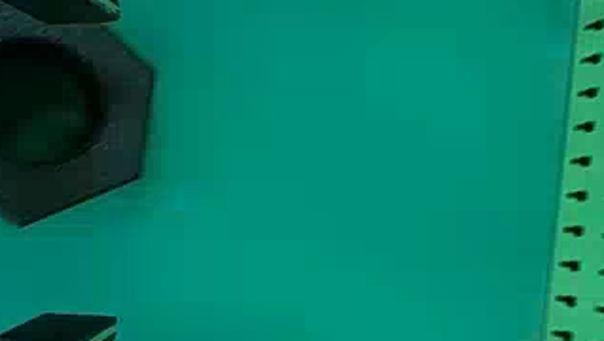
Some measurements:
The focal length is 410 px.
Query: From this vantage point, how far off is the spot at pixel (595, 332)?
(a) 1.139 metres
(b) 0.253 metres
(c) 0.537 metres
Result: c
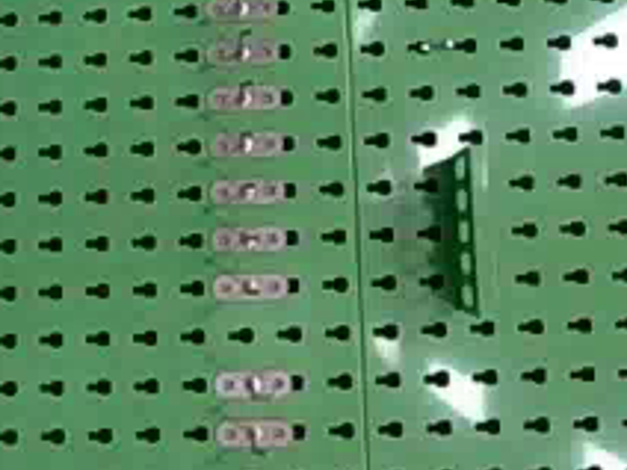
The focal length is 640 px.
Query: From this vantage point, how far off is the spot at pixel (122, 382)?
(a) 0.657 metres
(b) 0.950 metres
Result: a
